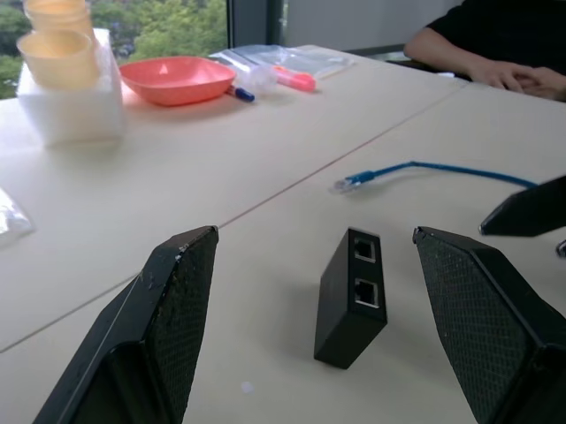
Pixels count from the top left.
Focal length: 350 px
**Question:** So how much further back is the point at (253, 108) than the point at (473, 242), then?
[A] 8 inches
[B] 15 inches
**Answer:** [B] 15 inches

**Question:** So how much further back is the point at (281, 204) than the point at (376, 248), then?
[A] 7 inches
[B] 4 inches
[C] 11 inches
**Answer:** [B] 4 inches

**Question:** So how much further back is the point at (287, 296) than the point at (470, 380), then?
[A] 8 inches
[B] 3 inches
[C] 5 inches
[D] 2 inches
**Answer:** [C] 5 inches

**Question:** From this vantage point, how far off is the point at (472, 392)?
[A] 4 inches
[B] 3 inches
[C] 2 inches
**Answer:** [B] 3 inches

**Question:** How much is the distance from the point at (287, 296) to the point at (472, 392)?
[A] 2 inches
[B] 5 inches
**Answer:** [B] 5 inches

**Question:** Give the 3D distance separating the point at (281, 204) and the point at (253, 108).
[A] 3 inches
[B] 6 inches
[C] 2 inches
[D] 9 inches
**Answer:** [D] 9 inches

